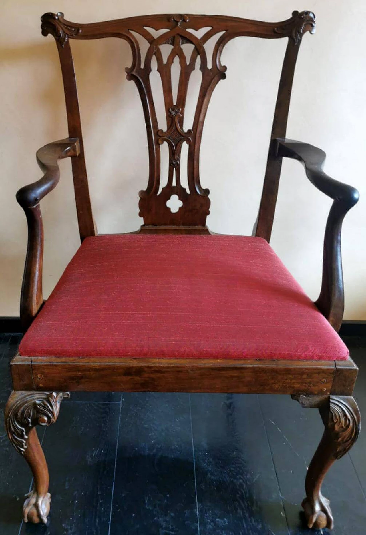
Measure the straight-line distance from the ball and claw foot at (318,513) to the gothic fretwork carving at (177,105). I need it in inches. 37.2in.
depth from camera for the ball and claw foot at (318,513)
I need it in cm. 134.5cm.
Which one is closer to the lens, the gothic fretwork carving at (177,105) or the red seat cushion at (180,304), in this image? The red seat cushion.
